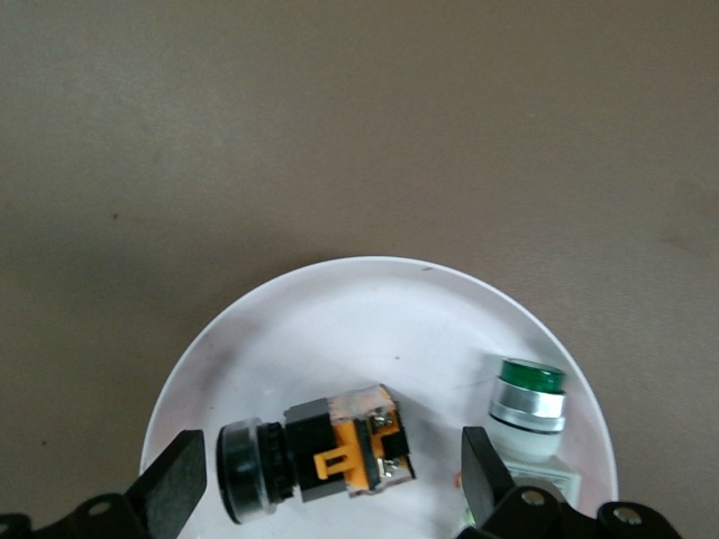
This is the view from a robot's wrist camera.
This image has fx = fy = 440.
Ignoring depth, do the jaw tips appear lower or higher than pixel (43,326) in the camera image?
The jaw tips are lower in the camera image.
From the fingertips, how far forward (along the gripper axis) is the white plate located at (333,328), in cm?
2.5 centimetres along the approach axis.
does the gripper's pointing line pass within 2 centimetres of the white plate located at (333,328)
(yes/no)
no
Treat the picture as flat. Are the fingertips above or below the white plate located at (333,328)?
In the picture, the fingertips are below the white plate located at (333,328).
